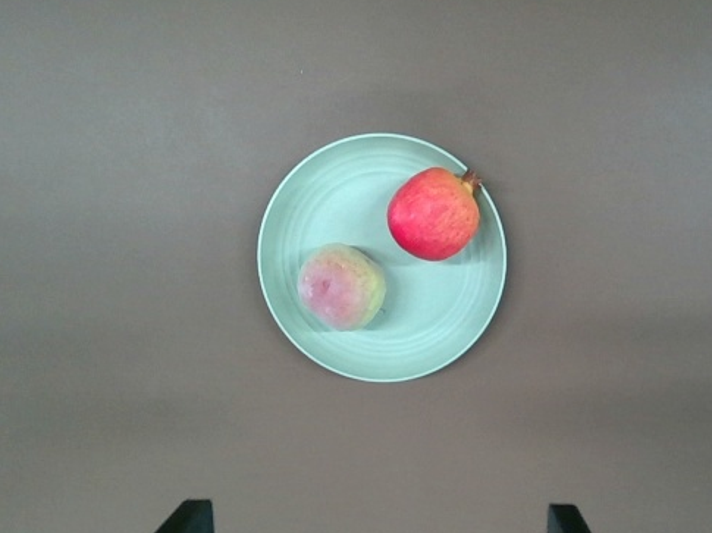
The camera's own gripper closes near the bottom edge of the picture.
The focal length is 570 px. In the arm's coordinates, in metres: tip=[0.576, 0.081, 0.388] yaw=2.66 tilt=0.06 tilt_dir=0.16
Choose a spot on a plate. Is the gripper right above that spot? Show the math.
Plate: pixel (433, 314)
Going straight down, the gripper lands at: (427, 311)
Gap right in the picture ≈ 0.006 m
Gap up in the picture ≈ -0.003 m
Picture right, in the arm's axes = (cos(yaw), sin(yaw)) = (cos(2.66), sin(2.66)) = (-0.886, 0.463)
Picture up, in the arm's axes = (-sin(yaw), cos(yaw)) = (-0.463, -0.886)
Move = gap right × picture right + gap up × picture up = 0.006 × (-0.886, 0.463) + (-0.003) × (-0.463, -0.886) = (-0.004, 0.005) m
New position = tip + move = (0.576, 0.081) + (-0.004, 0.005) = (0.572, 0.086) m
Distance to move = √((-0.004)² + 0.005²) = 0.006 m
Lined up (within 0.02 m)? 0.006 < 0.02, so yes
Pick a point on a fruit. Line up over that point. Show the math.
Fruit: pixel (433, 212)
Going straight down, the gripper lands at: (427, 311)
Gap right in the picture ≈ 0.008 m
Gap up in the picture ≈ 0.092 m
Picture right, in the arm's axes = (cos(yaw), sin(yaw)) = (cos(2.66), sin(2.66)) = (-0.886, 0.463)
Picture up, in the arm's axes = (-sin(yaw), cos(yaw)) = (-0.463, -0.886)
Move = gap right × picture right + gap up × picture up = 0.008 × (-0.886, 0.463) + 0.092 × (-0.463, -0.886) = (-0.050, -0.078) m
New position = tip + move = (0.576, 0.081) + (-0.050, -0.078) = (0.526, 0.003) m
Distance to move = √((-0.050)² + (-0.078)²) = 0.093 m
Lined up to begin with (within 0.02 m)? 0.093 ≥ 0.02, so no
